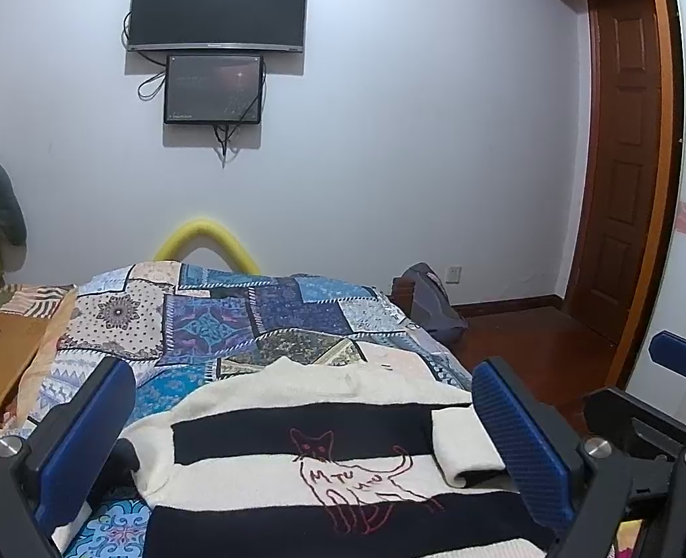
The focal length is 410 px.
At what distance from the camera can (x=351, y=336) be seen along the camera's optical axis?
0.861 metres

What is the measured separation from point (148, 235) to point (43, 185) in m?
0.552

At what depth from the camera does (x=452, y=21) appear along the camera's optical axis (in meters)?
1.653

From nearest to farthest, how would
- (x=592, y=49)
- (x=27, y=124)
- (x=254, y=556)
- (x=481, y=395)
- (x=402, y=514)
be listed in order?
1. (x=481, y=395)
2. (x=254, y=556)
3. (x=402, y=514)
4. (x=27, y=124)
5. (x=592, y=49)

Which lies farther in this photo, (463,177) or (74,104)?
(463,177)

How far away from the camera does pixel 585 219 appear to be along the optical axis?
214.8 centimetres

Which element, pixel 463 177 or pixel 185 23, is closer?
pixel 185 23

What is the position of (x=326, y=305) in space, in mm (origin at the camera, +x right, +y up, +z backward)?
(-39, -64, -978)

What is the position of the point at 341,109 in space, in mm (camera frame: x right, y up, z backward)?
(3, 738, -1663)

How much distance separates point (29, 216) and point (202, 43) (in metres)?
1.091

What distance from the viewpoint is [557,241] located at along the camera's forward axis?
230.4cm

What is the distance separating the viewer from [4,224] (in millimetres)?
1279

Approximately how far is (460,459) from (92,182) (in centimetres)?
169.9

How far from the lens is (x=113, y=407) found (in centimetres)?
9.2

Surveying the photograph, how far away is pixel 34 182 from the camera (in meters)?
1.359

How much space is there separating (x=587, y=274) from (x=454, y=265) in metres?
0.910

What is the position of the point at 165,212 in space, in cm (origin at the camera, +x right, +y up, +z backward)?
(-75.7, 27.9, -159.5)

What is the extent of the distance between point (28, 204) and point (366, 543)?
186.3 cm

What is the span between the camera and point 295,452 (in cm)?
43.8

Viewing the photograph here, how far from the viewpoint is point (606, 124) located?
6.162 ft

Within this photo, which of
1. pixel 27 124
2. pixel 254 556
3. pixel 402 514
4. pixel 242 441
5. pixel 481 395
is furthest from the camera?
pixel 27 124

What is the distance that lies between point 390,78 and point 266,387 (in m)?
1.584

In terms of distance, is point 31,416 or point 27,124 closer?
point 31,416
